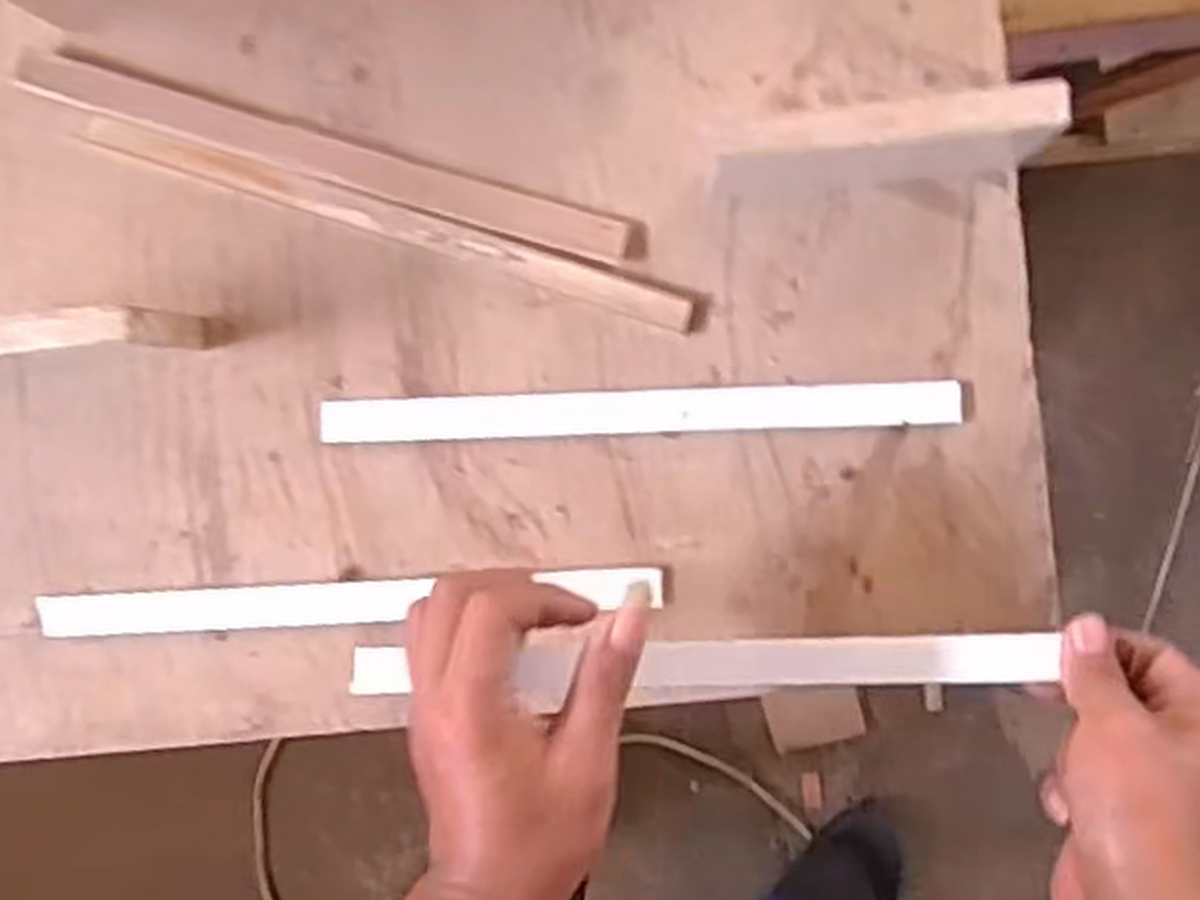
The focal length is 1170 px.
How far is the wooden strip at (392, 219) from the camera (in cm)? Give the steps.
Edges: (83, 126), (698, 316)
True size: about 32.0 cm
Size in the image = sqrt((698 - 83)^2 + (316 - 126)^2) = 644 px
Distance from the camera = focal length * true size / size in the image = 1170 * 32.0 / 644 = 58.1 cm
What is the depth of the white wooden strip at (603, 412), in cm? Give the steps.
Edges: (319, 424), (967, 404)
True size: about 32.1 cm
Size in the image = sqrt((967 - 319)^2 + (424 - 404)^2) = 648 px
Distance from the camera = focal length * true size / size in the image = 1170 * 32.1 / 648 = 58.0 cm
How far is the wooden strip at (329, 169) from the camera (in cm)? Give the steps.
Edges: (17, 61), (637, 250)
True size: about 32.6 cm
Size in the image = sqrt((637 - 17)^2 + (250 - 61)^2) = 648 px
Distance from the camera = focal length * true size / size in the image = 1170 * 32.6 / 648 = 58.9 cm
